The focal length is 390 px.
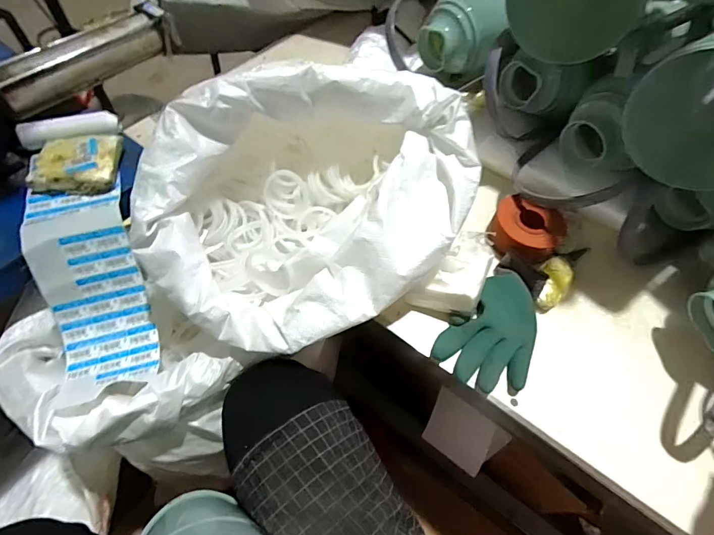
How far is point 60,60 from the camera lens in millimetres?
582

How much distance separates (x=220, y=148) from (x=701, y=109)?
59.9cm

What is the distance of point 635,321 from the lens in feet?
1.790

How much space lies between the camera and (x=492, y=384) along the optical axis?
46.5 cm

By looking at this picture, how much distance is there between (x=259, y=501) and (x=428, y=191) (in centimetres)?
39.1

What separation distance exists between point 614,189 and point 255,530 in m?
0.596

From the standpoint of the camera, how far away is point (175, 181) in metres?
0.443

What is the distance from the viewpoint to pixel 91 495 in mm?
546

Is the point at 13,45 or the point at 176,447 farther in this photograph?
the point at 13,45

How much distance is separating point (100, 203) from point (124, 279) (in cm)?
10.8

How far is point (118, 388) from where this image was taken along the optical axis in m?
0.489

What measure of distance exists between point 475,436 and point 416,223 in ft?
1.424

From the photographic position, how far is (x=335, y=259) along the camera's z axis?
1.565 feet

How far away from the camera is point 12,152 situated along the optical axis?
1.789 feet

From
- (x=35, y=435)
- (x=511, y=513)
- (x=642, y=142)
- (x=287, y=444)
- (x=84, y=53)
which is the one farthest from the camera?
(x=511, y=513)

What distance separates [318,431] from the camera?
1.367 ft

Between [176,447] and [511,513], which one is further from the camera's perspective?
[511,513]

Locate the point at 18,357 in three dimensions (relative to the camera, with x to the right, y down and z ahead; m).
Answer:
(-0.419, 0.112, 0.488)

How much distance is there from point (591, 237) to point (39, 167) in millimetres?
781

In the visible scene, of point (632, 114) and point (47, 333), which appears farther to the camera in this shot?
point (47, 333)

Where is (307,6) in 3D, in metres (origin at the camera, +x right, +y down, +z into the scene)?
(-0.109, -0.577, 0.871)

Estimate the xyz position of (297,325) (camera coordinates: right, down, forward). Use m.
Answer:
(-0.069, 0.068, 0.460)

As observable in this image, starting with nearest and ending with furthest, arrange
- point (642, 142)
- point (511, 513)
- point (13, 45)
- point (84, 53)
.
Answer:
point (642, 142), point (84, 53), point (511, 513), point (13, 45)
